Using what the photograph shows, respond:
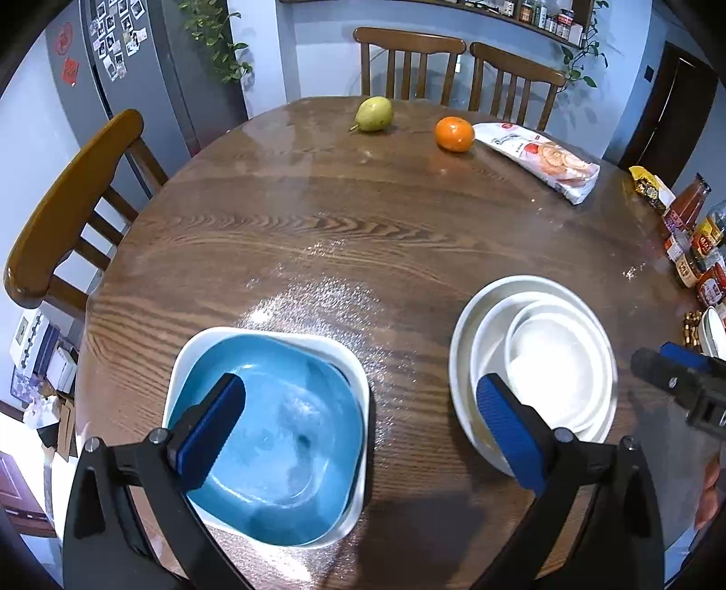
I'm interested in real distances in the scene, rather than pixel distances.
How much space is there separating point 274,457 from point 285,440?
0.01 metres

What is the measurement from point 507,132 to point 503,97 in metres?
0.81

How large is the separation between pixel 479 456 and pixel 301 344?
155 millimetres

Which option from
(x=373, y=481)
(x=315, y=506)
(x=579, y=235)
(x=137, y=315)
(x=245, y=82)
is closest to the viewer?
(x=315, y=506)

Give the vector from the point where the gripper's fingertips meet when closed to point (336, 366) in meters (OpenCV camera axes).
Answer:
(-0.019, 0.014, 0.060)

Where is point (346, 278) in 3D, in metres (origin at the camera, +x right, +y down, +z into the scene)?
(-0.016, -0.017, 0.246)

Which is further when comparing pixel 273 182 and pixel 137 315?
pixel 273 182

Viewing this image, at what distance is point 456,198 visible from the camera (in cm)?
30.8

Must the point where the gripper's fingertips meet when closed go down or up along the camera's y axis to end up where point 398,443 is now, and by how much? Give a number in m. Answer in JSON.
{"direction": "down", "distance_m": 0.068}

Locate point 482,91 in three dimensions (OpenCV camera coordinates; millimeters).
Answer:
(508, -888, 883)

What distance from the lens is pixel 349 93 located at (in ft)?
3.68

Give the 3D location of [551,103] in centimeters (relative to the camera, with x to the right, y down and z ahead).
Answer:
(80.2, -83.0, 76.6)

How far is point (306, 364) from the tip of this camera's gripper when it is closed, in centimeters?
5.8

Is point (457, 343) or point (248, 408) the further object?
point (248, 408)

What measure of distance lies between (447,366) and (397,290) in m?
0.08

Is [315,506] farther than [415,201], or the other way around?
[415,201]

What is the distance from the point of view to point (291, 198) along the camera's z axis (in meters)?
0.30

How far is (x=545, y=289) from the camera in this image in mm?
175

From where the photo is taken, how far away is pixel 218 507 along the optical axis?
129mm

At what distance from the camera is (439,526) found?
141mm

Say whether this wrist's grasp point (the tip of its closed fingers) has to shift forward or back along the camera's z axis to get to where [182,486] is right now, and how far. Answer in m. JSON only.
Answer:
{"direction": "back", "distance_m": 0.076}

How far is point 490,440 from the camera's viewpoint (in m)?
0.13

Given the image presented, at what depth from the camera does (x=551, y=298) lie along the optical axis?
173 millimetres

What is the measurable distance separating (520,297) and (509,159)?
324 mm

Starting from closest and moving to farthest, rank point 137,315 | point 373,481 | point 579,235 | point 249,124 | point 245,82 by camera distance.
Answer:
1. point 373,481
2. point 137,315
3. point 579,235
4. point 249,124
5. point 245,82

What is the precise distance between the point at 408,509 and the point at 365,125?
0.47m

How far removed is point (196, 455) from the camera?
0.217 ft
